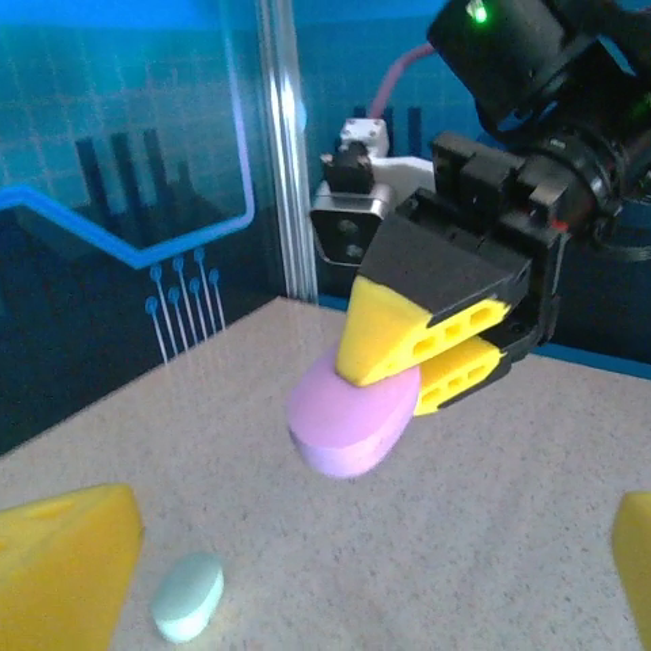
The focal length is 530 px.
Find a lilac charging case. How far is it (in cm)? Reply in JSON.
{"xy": [345, 426], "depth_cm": 17.8}
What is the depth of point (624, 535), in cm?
8.8
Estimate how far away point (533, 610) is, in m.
0.372
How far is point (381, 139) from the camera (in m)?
0.268
